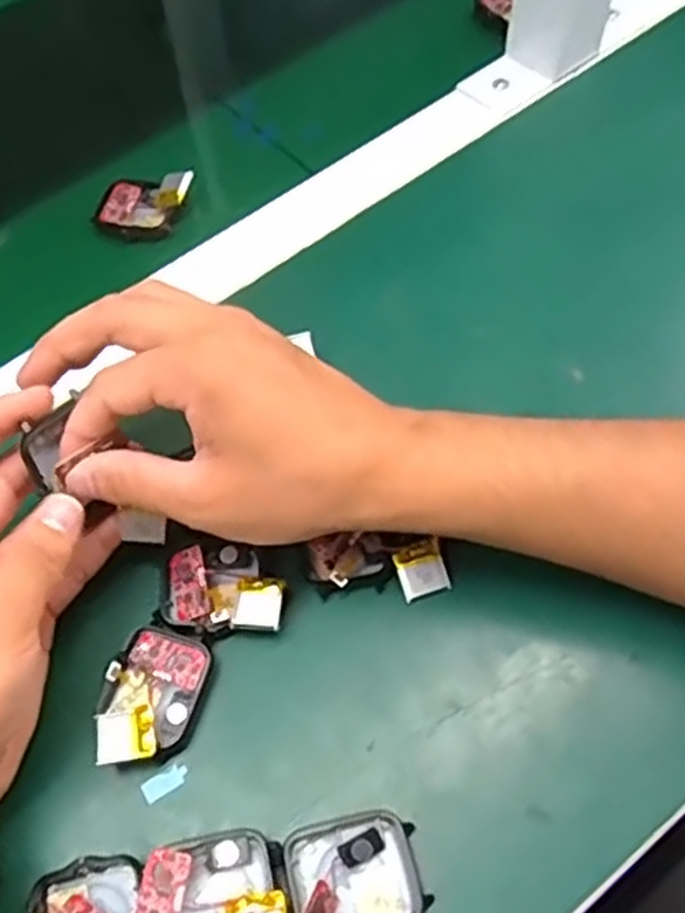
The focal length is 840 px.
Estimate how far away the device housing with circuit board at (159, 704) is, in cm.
32.2
